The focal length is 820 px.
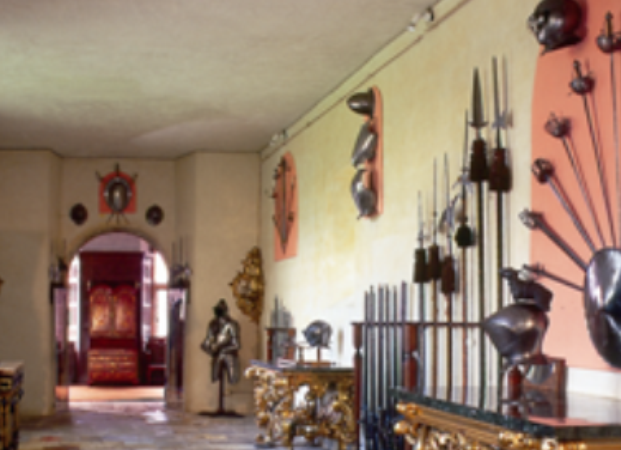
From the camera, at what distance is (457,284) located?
6.16 meters

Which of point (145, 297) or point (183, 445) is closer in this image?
point (183, 445)

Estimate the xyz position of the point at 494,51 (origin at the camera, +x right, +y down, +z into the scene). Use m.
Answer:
(1.17, -1.11, 5.83)

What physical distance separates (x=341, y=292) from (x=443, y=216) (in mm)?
2688

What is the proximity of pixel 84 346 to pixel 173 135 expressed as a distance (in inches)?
320

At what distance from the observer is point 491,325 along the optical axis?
12.8 ft

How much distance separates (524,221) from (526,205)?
147mm

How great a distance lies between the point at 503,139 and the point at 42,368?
8032 mm

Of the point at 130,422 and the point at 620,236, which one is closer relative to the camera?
the point at 620,236

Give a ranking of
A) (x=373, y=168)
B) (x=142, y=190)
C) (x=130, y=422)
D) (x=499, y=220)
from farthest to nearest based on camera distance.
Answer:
1. (x=142, y=190)
2. (x=130, y=422)
3. (x=373, y=168)
4. (x=499, y=220)

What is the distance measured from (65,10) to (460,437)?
15.7ft

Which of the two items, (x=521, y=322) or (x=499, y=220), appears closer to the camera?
(x=521, y=322)

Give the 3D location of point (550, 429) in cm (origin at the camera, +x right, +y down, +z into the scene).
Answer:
(88, 77, 320)

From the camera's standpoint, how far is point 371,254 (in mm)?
7998

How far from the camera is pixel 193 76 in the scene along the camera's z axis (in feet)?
28.6

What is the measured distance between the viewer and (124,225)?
12.6 meters

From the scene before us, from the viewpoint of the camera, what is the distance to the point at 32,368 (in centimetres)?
1125

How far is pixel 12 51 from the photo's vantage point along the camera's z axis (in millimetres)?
7626

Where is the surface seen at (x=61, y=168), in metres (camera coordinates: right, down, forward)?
(-3.83, -0.87, 12.36)

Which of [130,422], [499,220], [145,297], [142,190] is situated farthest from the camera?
[145,297]

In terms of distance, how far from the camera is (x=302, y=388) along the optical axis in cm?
821

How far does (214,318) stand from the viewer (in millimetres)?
11821

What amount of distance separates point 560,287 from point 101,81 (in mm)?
5611
